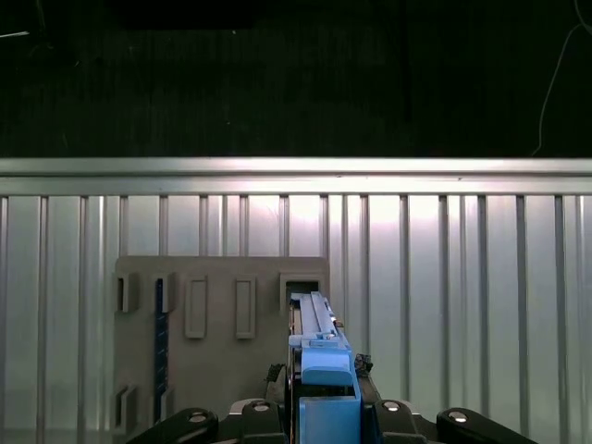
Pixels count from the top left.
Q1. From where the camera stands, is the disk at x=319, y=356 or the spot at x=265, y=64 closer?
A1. the disk at x=319, y=356

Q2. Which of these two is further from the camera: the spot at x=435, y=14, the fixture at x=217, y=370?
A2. the spot at x=435, y=14

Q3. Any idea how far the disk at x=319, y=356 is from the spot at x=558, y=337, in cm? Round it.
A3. 34 cm

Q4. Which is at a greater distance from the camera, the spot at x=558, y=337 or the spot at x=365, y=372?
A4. the spot at x=558, y=337

